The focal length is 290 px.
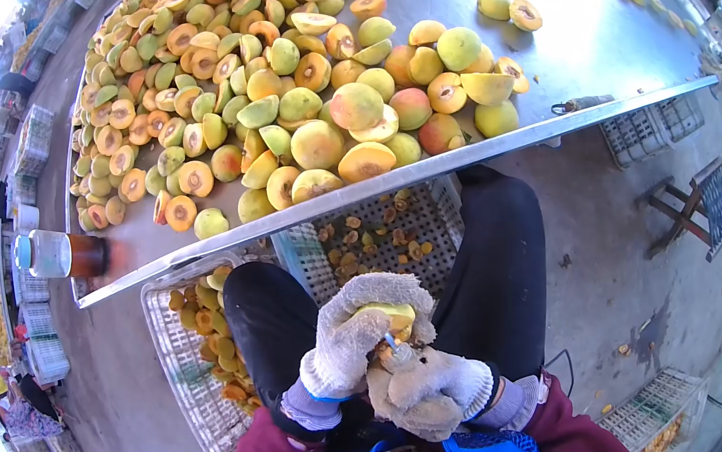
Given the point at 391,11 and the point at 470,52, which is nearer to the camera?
the point at 470,52

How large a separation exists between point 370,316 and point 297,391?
145mm

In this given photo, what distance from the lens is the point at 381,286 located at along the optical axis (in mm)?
224

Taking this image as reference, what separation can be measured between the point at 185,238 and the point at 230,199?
118 millimetres

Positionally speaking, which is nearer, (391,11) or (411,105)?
(411,105)

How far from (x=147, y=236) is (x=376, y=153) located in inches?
18.67

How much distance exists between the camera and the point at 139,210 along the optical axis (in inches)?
18.39

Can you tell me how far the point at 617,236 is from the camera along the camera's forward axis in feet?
2.196

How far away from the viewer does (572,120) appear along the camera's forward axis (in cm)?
30.6

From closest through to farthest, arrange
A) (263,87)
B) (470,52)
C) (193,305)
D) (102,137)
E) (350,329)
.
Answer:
(350,329) < (470,52) < (263,87) < (102,137) < (193,305)

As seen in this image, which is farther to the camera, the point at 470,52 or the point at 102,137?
the point at 102,137

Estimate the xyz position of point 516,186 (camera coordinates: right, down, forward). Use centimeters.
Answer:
(19.1, -4.7, 32.2)

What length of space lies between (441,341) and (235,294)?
0.305 m

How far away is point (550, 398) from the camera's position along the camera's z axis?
0.249m

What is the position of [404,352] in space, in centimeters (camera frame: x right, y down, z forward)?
(3.7, 10.7, 22.9)

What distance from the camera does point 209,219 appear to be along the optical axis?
0.405 meters

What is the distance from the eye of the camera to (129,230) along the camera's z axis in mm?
479

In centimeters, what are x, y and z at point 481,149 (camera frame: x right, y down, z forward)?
(14.6, -9.2, 32.5)

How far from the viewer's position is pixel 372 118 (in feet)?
1.107

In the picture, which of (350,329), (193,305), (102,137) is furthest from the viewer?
(193,305)

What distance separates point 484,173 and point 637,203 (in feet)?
2.627

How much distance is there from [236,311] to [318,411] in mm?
211

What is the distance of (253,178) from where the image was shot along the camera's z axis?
0.369m
